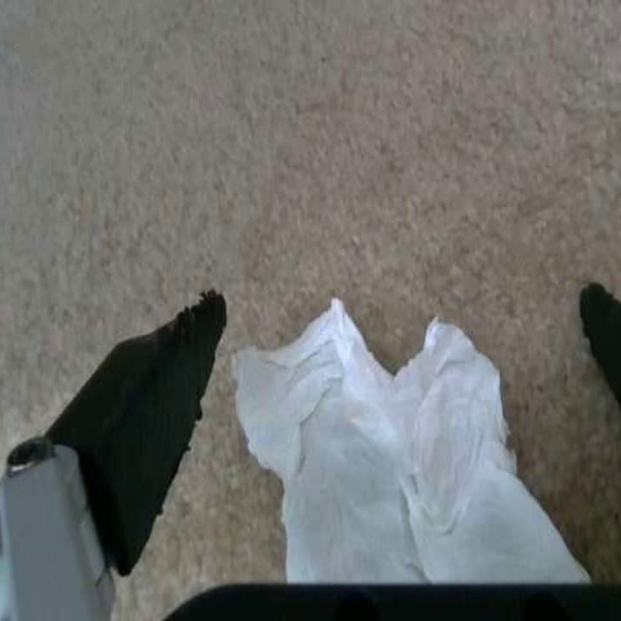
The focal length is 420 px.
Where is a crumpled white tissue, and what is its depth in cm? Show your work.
Pixel: (395, 458)
Endpoints: (284, 493), (507, 426)
Size in the image = sqrt((507 - 284)^2 + (493 - 426)^2) = 233 px
True size ≈ 6.7 cm
Distance from the camera = focal length * true size / size in the image = 420 * 6.7 / 233 = 12.1 cm
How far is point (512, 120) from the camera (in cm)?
13.9
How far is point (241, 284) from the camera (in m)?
0.158
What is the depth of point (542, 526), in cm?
10.5
